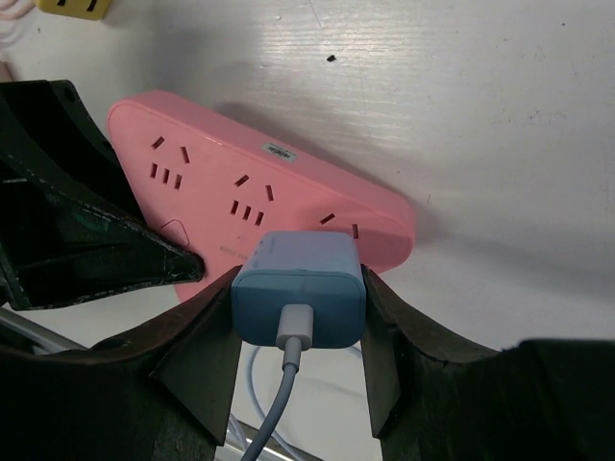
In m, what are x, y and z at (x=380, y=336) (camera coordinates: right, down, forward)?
(0.016, 0.026, 0.091)

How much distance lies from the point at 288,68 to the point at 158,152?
3.13 inches

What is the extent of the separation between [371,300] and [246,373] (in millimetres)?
200

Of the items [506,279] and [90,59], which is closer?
[506,279]

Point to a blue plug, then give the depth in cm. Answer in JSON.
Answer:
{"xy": [298, 299], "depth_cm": 11.8}

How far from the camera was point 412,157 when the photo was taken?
0.599ft

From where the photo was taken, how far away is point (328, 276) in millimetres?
116

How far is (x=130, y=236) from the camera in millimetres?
181

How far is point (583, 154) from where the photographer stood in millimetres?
153

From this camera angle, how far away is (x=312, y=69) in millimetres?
191

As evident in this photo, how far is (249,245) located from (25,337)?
1.279 ft

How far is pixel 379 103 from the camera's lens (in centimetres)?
18.2

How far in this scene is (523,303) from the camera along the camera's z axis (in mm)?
181

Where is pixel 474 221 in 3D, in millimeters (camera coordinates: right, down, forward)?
(76, -3, 179)

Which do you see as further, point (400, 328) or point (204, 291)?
point (204, 291)

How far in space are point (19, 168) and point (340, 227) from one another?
0.450 ft

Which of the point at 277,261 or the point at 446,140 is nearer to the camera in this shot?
the point at 277,261

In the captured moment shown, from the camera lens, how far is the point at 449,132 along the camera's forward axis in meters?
0.172
